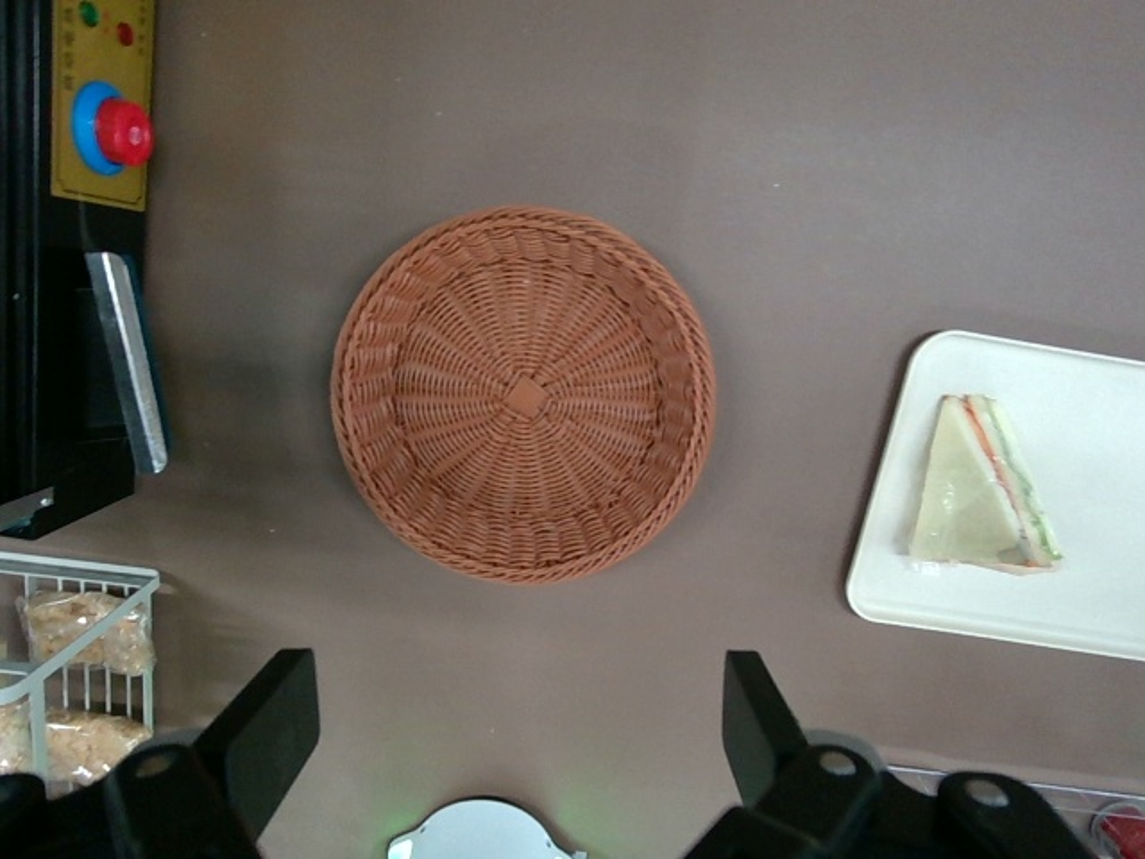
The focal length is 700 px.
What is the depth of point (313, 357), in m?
0.57
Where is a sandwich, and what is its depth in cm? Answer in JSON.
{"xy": [979, 510], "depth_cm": 55.4}
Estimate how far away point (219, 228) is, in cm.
55.0
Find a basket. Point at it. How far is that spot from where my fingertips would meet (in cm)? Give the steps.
Where the fingertips would meet: at (525, 661), depth ≈ 16.3 cm
Basket: at (523, 389), depth ≈ 56.8 cm
Ahead = object depth - fingertip depth = 56.8 - 16.3 = 40.5 cm
Right of the fingertips ≈ -3.2 cm
Down from the fingertips ≈ -9.3 cm
Distance = sqrt(ahead^2 + right^2 + down^2) = sqrt(40.5^2 + (-3.2)^2 + (-9.3)^2) = 41.7 cm
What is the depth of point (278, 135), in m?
0.53
